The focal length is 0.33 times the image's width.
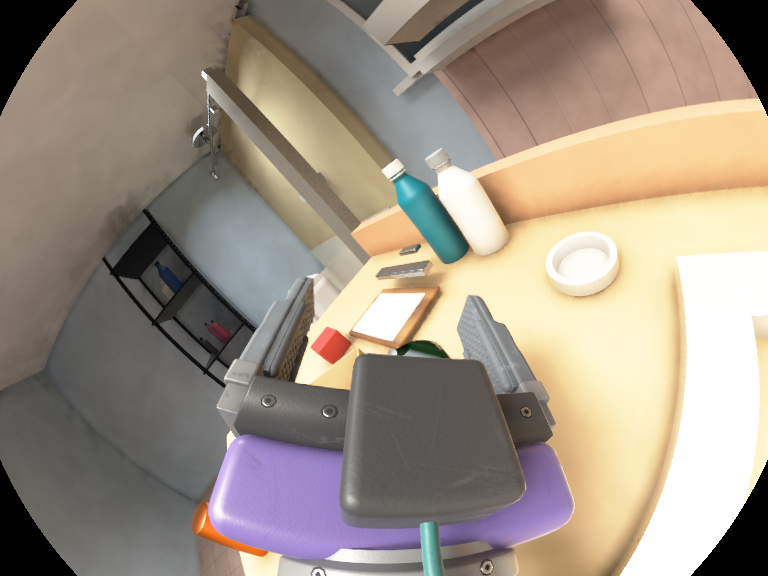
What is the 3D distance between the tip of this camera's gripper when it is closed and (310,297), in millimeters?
49

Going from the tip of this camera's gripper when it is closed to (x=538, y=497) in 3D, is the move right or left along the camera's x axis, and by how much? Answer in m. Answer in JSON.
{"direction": "right", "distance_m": 0.035}

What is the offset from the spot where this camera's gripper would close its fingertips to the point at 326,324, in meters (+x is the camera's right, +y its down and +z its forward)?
(-0.137, 0.074, 0.415)

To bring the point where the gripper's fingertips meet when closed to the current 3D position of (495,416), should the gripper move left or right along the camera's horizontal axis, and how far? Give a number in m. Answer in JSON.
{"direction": "right", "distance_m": 0.018}

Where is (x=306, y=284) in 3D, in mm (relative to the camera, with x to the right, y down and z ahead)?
(-44, -2, 140)

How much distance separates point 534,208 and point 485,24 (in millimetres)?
566

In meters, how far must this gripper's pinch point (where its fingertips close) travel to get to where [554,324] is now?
0.16

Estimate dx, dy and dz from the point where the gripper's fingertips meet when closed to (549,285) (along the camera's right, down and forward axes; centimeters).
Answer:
(16.9, -1.3, 6.8)

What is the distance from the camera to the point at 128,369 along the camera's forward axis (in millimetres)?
1646

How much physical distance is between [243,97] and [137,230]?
213.3cm

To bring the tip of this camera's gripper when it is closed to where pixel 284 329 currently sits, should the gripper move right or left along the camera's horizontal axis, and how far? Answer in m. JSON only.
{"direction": "left", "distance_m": 0.047}

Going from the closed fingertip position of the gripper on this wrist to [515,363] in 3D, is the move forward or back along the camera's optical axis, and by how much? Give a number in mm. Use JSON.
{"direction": "back", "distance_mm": 58}

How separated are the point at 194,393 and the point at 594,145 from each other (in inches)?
129.36

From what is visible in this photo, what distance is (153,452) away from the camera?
1.64 meters

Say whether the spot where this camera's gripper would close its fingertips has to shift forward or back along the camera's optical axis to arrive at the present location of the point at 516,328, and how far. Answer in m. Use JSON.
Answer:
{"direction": "forward", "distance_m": 0.064}

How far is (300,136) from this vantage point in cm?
139.5

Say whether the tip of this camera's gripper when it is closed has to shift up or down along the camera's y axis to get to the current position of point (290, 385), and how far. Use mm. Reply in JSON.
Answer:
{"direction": "down", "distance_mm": 18}

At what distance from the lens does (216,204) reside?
7.519 feet

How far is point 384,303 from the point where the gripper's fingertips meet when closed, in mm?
261

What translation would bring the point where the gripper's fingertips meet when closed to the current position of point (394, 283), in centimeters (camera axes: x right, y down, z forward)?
(1.7, -1.9, 33.2)
